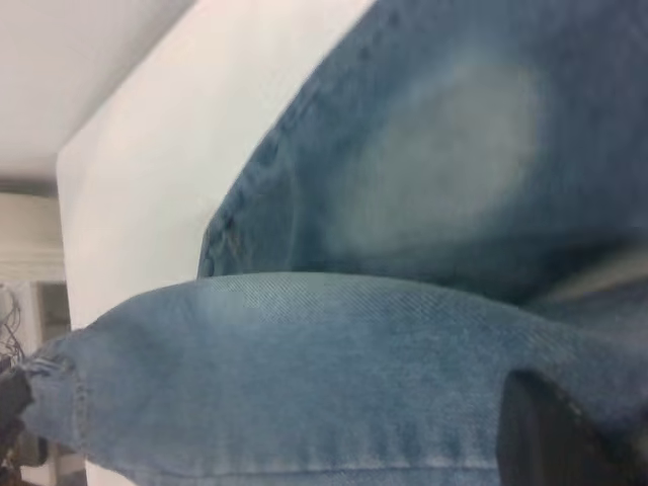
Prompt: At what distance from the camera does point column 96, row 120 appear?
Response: 82.3 centimeters

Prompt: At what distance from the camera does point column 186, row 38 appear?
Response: 60.6 centimeters

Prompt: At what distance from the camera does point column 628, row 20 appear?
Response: 28.1 centimeters

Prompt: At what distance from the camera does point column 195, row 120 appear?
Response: 59.5 centimeters

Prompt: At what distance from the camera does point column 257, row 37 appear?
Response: 50.2 centimeters

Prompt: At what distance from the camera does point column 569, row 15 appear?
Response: 30.2 centimeters

